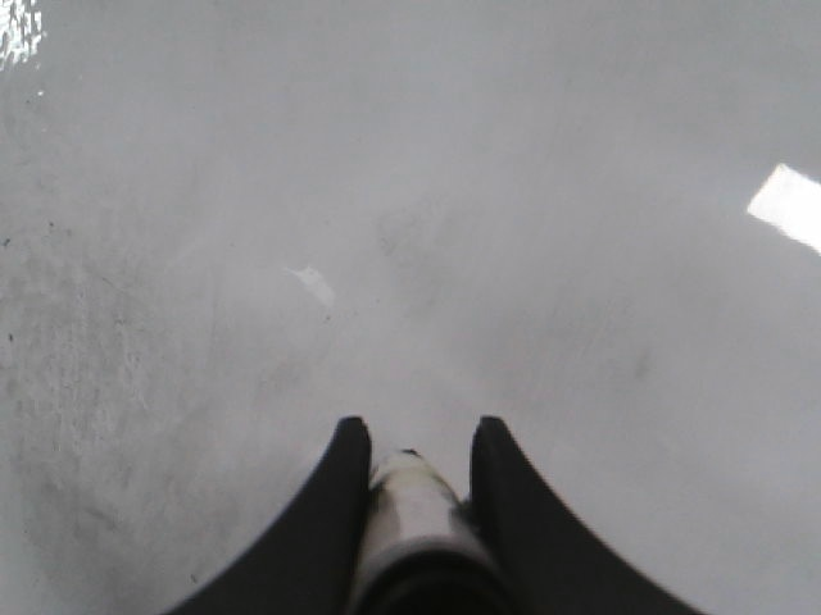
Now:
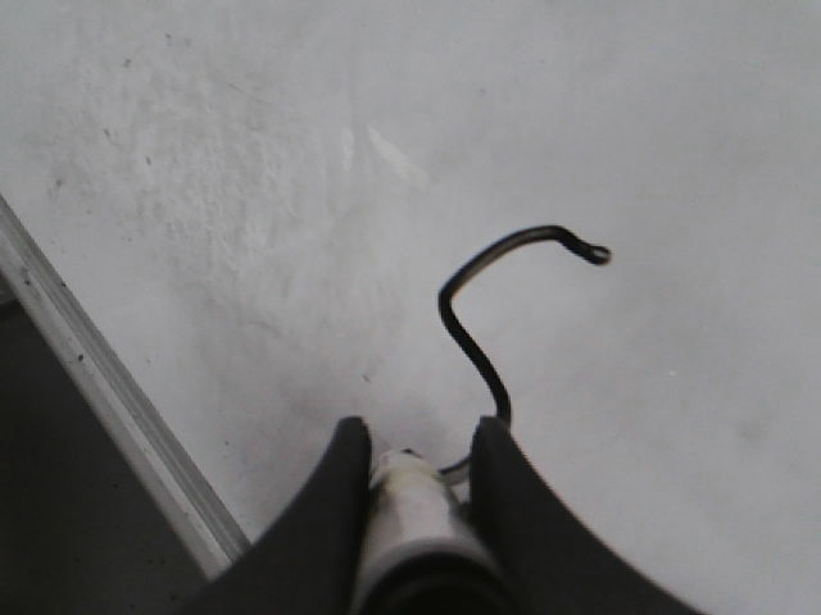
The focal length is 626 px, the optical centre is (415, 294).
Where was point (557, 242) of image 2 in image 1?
hidden
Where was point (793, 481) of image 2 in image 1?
out of view
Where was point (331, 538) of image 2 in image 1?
on the gripper
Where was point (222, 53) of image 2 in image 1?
[100, 248]
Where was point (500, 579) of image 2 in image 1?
on the gripper
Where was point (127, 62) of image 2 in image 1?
[7, 241]
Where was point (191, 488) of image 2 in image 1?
out of view
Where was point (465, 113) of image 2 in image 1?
[309, 335]
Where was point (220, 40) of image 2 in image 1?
[99, 236]
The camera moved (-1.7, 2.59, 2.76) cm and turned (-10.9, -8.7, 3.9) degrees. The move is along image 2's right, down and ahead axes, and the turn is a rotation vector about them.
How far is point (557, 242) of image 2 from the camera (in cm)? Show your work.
Match in image 1: hidden, so can't triangulate
Estimated depth ~ 16.1 cm
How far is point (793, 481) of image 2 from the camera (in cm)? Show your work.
Match in image 1: out of view, so can't triangulate
Estimated depth ~ 13.6 cm
